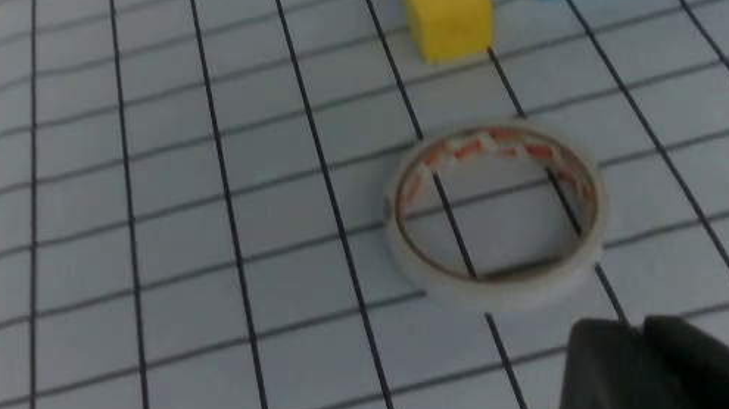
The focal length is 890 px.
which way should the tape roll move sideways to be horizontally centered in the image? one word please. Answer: Left.
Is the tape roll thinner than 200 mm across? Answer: Yep.
